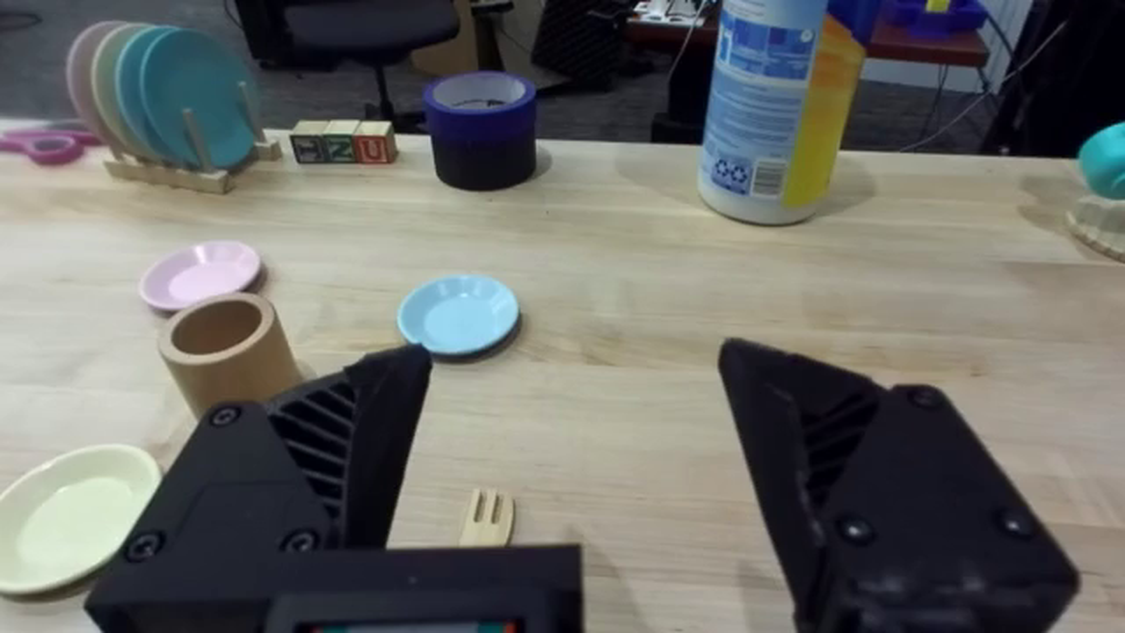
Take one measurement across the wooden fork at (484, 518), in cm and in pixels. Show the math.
Real size ≈ 2.3 cm
Edge pixels: (466, 515), (513, 524)
Size in the image = √((513 − 466)² + (524 − 515)²) = 48 px
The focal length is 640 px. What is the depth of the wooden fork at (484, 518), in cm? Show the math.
Distance = focal length × real size ÷ size in the image = 640 × 2.3 ÷ 48 = 30.7 cm
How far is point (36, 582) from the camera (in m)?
0.284
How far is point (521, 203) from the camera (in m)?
0.554
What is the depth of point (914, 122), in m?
2.649
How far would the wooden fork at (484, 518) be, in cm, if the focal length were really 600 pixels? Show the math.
Distance = focal length × real size ÷ size in the image = 600 × 2.3 ÷ 48 = 28.8 cm
